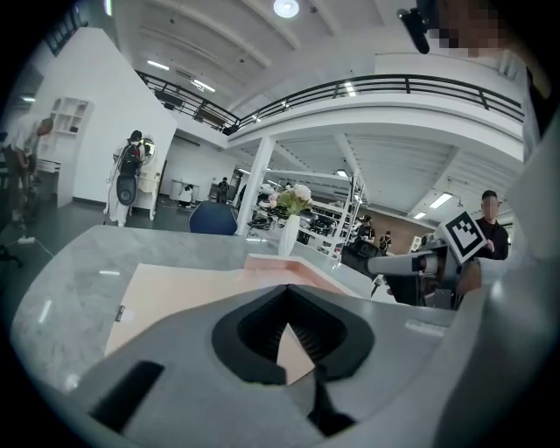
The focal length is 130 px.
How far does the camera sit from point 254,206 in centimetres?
284.4

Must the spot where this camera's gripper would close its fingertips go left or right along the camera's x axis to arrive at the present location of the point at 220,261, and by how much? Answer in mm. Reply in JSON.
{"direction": "left", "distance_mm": 222}

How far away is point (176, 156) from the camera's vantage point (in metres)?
3.68

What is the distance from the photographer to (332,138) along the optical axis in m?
2.45

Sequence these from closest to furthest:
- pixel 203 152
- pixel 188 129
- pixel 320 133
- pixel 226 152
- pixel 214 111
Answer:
pixel 320 133
pixel 188 129
pixel 214 111
pixel 203 152
pixel 226 152

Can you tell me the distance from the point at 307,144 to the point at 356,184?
2.08 metres

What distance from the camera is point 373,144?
206.3 cm

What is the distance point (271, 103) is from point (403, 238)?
632.9 centimetres

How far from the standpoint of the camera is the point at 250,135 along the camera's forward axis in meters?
3.22

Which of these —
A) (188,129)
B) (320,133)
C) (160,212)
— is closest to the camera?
(320,133)

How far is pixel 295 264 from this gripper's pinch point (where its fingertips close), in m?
0.38

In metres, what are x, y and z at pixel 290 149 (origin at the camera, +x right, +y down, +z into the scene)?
(0.197, -2.138, 3.658)

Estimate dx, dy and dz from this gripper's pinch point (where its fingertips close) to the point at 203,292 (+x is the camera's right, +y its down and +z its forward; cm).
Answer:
(-18.7, 10.8, 13.7)

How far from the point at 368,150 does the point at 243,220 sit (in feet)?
10.10

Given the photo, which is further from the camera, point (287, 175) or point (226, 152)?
point (226, 152)

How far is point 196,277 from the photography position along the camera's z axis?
28.3 centimetres

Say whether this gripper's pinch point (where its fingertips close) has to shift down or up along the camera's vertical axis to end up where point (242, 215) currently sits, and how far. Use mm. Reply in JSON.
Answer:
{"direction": "up", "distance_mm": 160}

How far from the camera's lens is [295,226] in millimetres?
617

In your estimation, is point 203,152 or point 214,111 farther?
point 203,152

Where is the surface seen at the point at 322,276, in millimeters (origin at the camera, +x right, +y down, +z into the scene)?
(123, 179, 389)

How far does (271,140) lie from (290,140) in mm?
624

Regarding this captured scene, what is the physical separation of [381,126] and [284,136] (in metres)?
1.88

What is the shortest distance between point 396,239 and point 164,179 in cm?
876.2

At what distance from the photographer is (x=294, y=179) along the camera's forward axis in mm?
3064

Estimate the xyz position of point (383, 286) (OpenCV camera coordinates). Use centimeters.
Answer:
(274.2, 181.2, 287.6)

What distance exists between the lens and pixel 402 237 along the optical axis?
12.686 ft

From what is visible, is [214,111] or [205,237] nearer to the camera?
[205,237]
